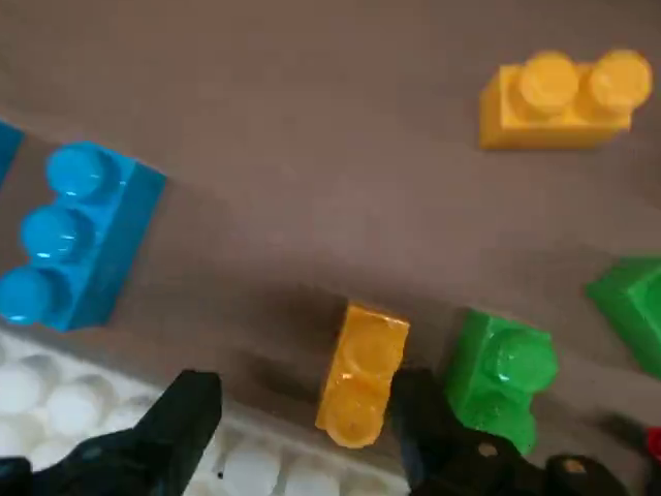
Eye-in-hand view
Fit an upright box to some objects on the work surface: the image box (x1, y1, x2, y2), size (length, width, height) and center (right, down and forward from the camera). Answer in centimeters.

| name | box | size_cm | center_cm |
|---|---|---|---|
| orange toy brick | [480, 50, 652, 150] | [6.3, 3.2, 5.5] | [11.3, -7.1, 20.3] |

